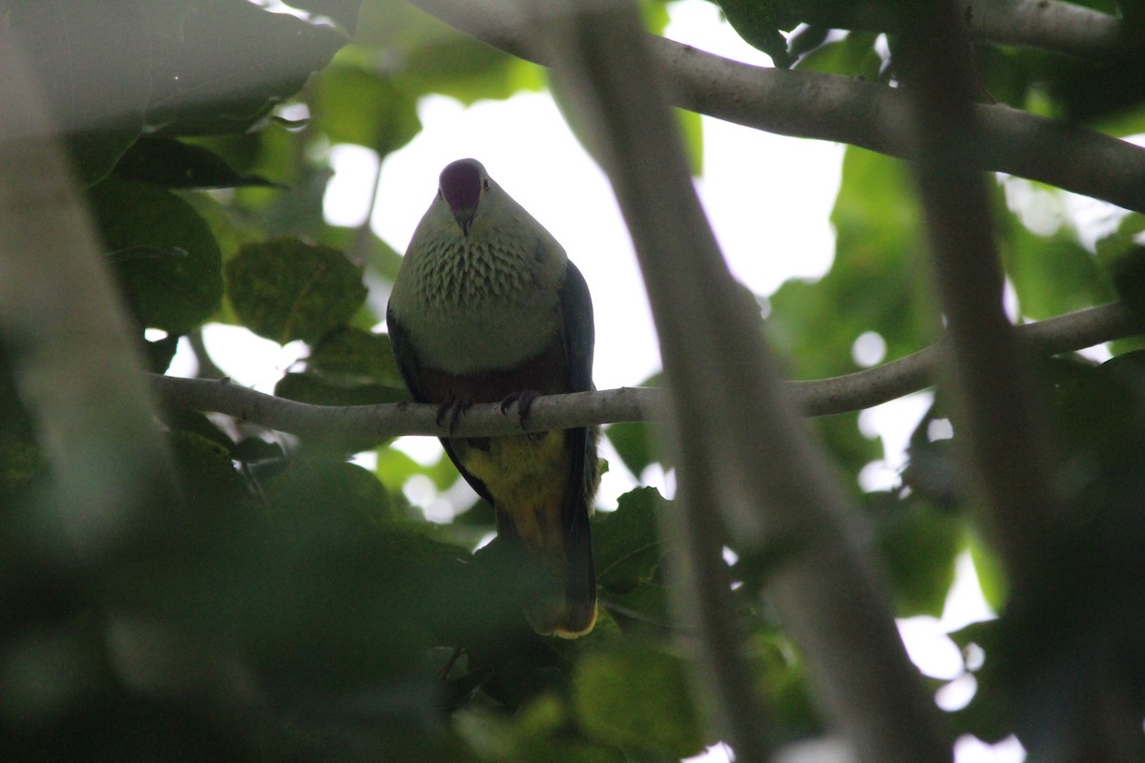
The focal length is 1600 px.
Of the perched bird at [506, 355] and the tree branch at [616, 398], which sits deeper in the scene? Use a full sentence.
In terms of distance to the camera, between the perched bird at [506, 355] and the tree branch at [616, 398] the larger belongs to the perched bird.

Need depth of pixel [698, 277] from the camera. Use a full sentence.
From the viewpoint of this photo, pixel [698, 277] is 361 mm away.

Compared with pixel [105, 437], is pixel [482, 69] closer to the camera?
no

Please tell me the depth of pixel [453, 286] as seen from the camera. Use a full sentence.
Pixel [453, 286] has a depth from the camera of 724 mm.

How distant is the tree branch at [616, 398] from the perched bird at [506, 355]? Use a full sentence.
The perched bird at [506, 355] and the tree branch at [616, 398] are 163 mm apart.

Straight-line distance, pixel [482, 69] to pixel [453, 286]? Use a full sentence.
The distance separating pixel [482, 69] and pixel [453, 286] is roughly 187 mm.

